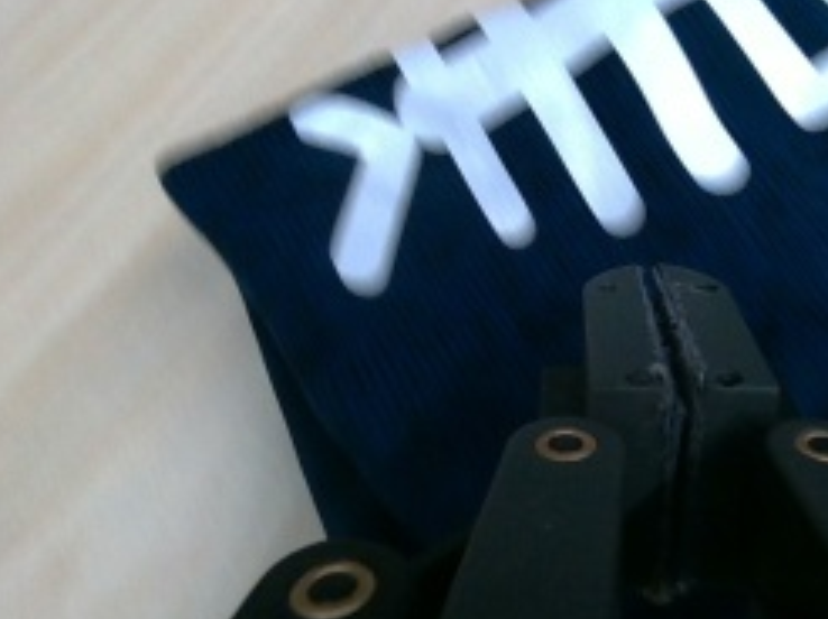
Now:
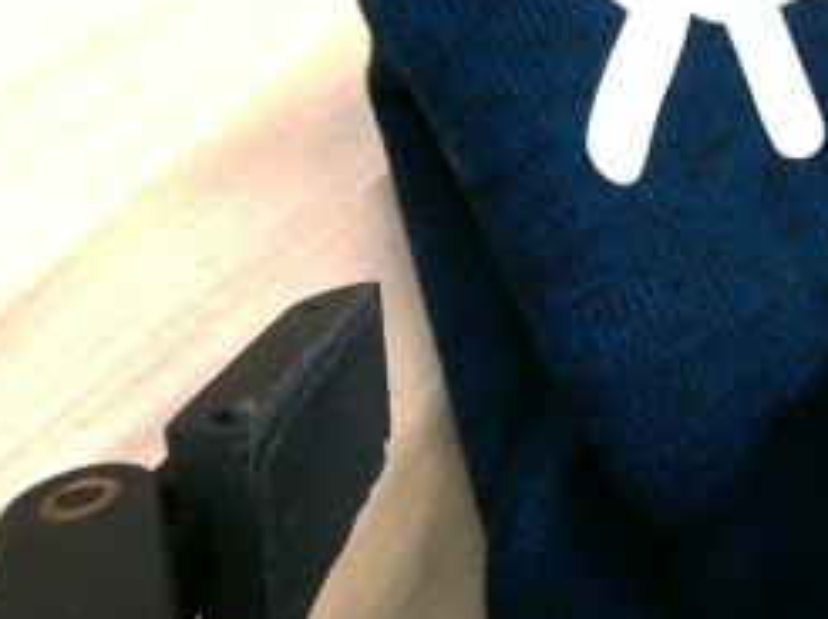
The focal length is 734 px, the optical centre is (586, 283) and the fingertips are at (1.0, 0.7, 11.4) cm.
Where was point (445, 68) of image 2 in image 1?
[225, 236]
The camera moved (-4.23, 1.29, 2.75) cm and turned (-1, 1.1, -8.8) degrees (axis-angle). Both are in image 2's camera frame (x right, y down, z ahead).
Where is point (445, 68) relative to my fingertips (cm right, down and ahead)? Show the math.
Match in image 1: (225, 236)
Lens distortion: small
Without the rotation = (225, 236) rotated by (1, -1.1, 8.8) degrees = (219, 166)
Parallax in x = 219 - 445 = -226 px
Pixels from centre = 219 - 586 = -367 px
Depth = (focal length * move right - pixels from centre * move ahead) / parallax = (734 * (-4.23) - (-367) * 2.75) / (-226) = (-3104.82 - (-1009.25)) / (-226) = -2095.57 / (-226) = 9.3 cm
Right of the camera = (x - centre x) * depth / focal length = (445 - 586) * 9.3 / 734 = -1.8 cm
Down from the camera = (y - centre y) * depth / focal length = (68 - 283) * 9.3 / 734 = -2.7 cm
From the fingertips = (right, down, depth) - fingertips = (-1.8, -2.7, 9.3) - (1.0, 0.7, 11.4) = (-2.8, -3.4, -2.1) cm
Would the fingertips close on that exact spot? no
